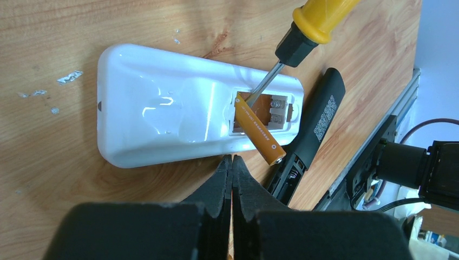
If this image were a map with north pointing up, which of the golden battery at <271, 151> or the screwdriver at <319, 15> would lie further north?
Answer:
the screwdriver
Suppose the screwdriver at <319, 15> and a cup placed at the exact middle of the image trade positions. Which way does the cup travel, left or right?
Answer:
right
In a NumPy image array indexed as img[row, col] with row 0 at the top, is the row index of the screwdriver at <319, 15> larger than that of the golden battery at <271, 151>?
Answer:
no
